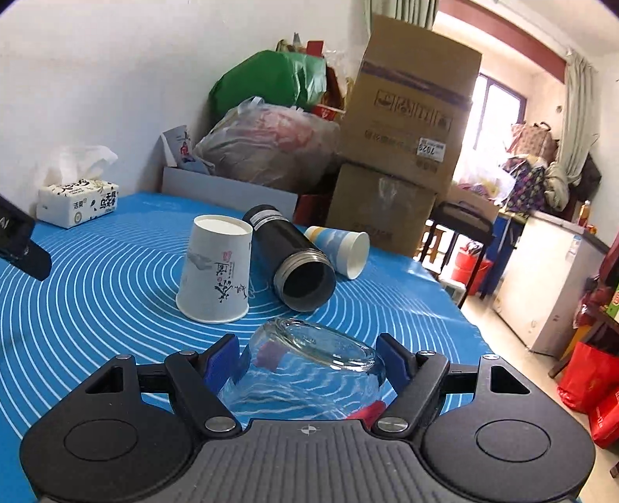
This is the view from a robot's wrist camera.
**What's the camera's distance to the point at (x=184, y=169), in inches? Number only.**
25.9

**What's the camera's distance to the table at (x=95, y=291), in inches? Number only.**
8.5

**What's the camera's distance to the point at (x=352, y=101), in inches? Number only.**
21.6

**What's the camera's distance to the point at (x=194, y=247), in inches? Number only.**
8.7

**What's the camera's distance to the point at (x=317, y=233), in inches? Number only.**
16.8

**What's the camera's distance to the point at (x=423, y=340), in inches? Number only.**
11.6

